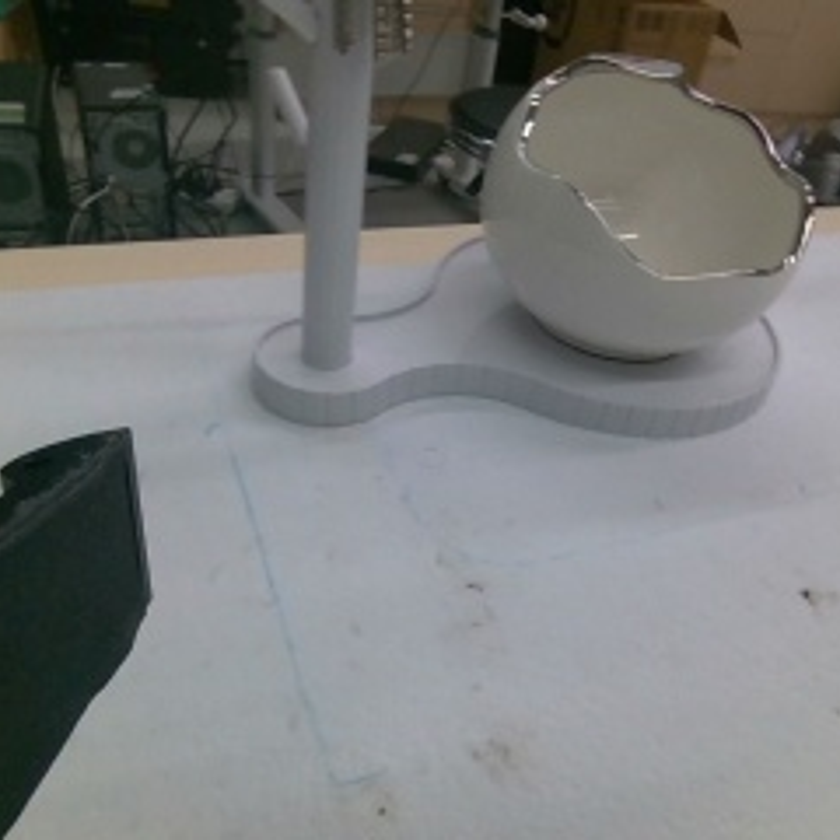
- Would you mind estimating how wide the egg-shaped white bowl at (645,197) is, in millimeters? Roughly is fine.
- 126 millimetres
